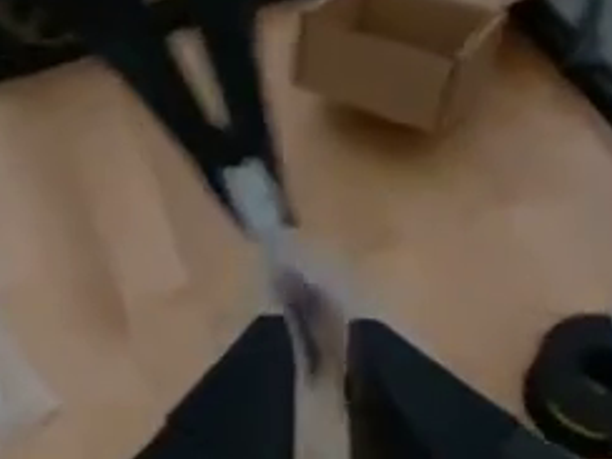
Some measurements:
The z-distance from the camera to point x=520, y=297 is 48.4 cm.
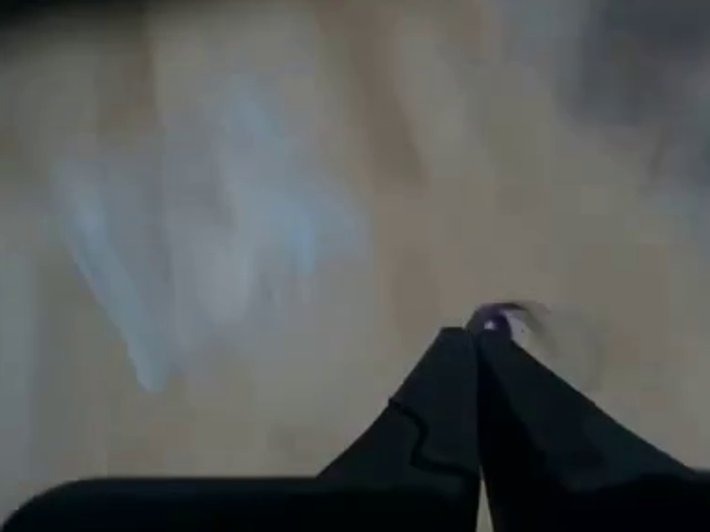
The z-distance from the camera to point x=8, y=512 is 31.7 cm.
